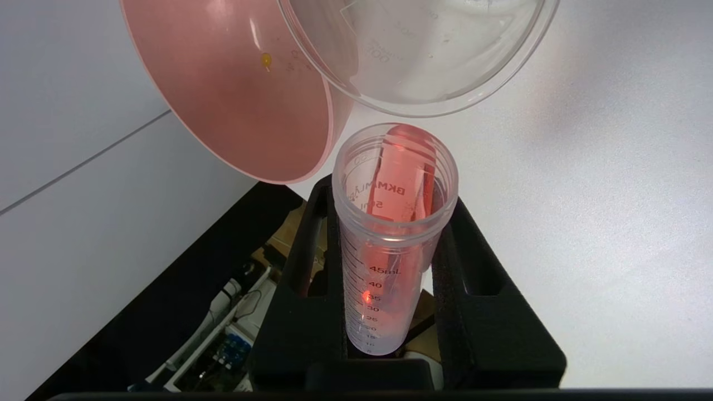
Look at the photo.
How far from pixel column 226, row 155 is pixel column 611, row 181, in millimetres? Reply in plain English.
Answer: Best guess: 245 millimetres.
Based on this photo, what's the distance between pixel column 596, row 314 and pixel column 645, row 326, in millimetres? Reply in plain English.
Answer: I get 29 millimetres.
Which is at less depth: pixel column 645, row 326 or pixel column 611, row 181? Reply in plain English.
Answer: Pixel column 611, row 181, I think.
